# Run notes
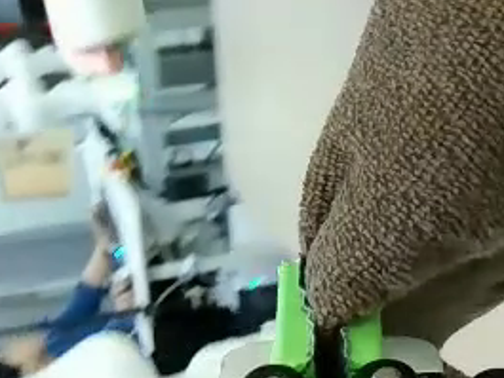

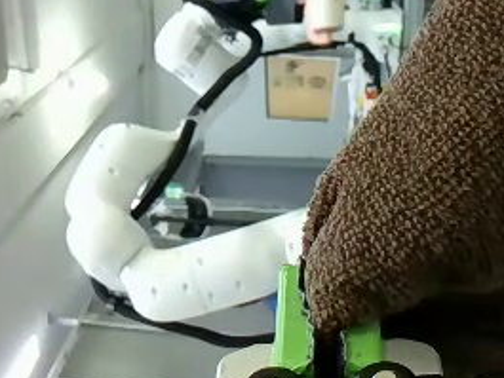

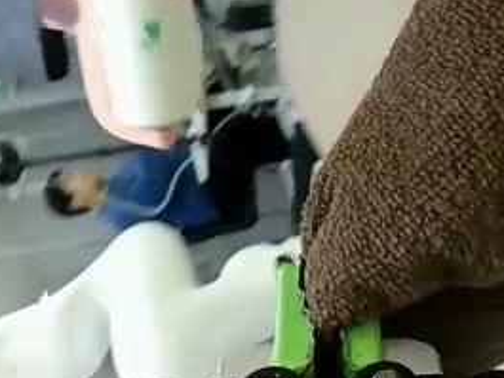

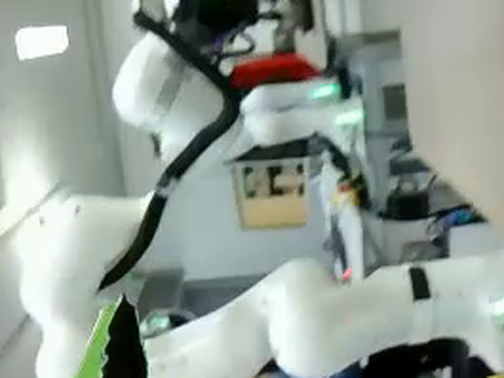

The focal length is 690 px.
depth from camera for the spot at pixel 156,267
6.308 metres

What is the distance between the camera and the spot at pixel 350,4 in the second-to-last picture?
0.568 metres

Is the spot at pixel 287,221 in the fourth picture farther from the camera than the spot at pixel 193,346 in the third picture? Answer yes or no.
yes

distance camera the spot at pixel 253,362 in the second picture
0.120 metres

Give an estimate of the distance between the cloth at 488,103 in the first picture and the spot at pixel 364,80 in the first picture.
0.023 metres

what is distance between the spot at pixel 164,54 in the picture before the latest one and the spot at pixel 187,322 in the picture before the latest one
0.497 metres

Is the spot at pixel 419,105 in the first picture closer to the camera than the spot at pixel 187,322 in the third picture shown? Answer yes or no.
yes

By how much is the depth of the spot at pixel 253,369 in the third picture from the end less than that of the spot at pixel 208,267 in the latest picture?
6.158 metres

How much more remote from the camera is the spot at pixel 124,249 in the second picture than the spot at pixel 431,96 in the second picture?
0.921 metres

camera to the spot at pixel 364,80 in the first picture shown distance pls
0.122 metres

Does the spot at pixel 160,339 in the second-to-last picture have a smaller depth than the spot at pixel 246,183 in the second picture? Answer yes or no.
yes

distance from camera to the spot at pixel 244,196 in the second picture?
6.354 metres

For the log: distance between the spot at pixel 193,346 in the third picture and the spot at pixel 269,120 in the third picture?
1.867 metres

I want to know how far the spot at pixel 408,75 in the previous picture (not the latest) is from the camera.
0.117 metres

